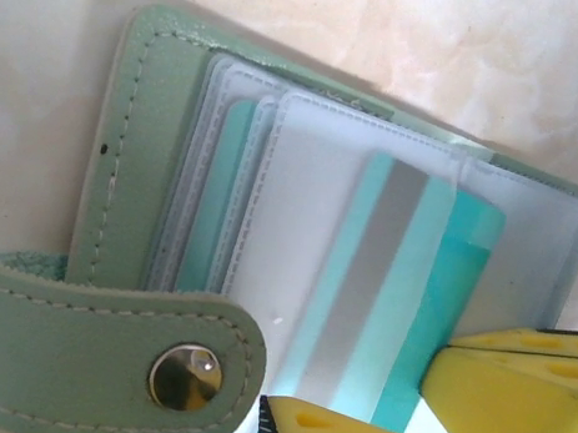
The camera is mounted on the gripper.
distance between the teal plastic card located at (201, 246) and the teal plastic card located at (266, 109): 27 millimeters.
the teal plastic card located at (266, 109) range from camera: 87 millimeters.
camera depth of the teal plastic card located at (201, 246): 88 millimeters.
